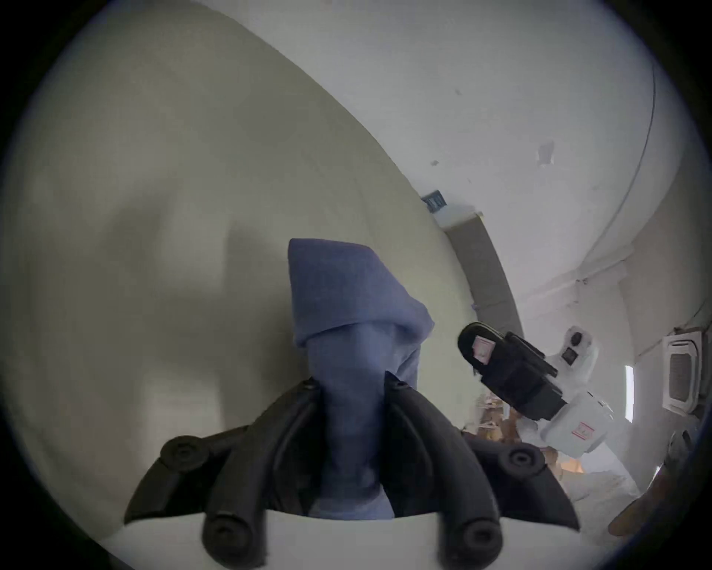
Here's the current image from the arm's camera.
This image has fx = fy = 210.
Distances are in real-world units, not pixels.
need distance the spot at pixel (196, 347) to the spot at pixel (416, 179)
Answer: ~128.2 centimeters
Estimate the camera's range to the spot at pixel (323, 386).
Answer: ~9.2 centimeters
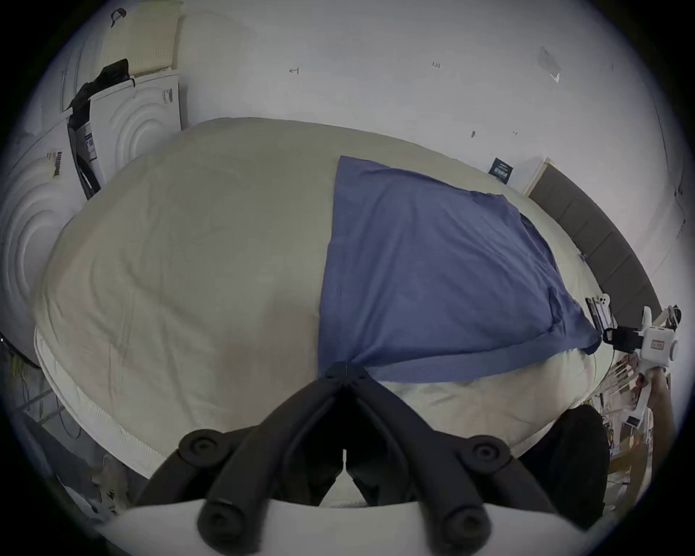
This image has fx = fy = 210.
need distance the spot at pixel (429, 245) to the spot at pixel (382, 355)
Answer: ~19.3 centimeters
Estimate the camera's range to the spot at pixel (376, 177).
Answer: ~38.9 centimeters
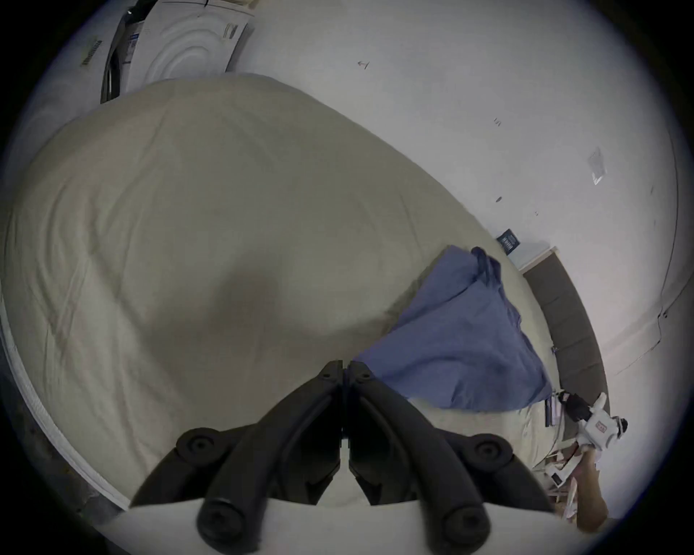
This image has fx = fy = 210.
need distance the spot at pixel (380, 210) to the spot at pixel (217, 257)
Answer: ~26.0 centimeters
Estimate the camera's range to the spot at pixel (245, 253).
Answer: ~16.6 centimeters
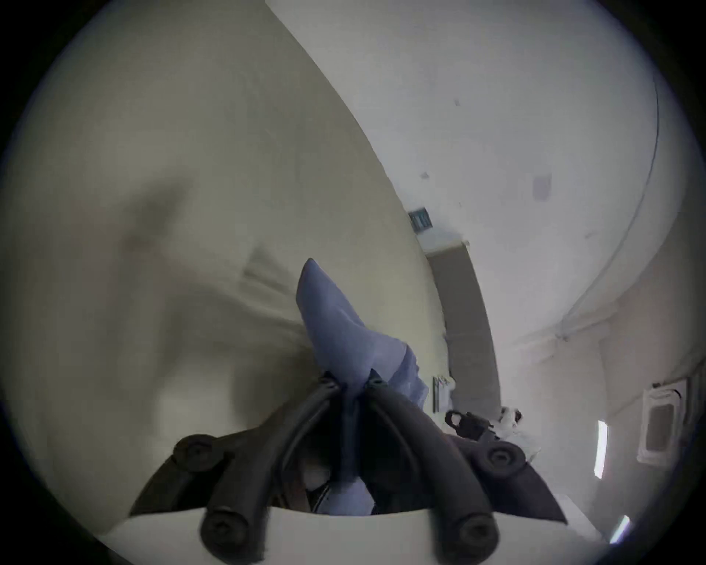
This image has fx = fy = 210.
need distance the spot at pixel (238, 361) to the spot at pixel (496, 245)
Answer: ~181.6 centimeters
Estimate the camera's range to the spot at pixel (387, 397).
Answer: ~7.7 centimeters
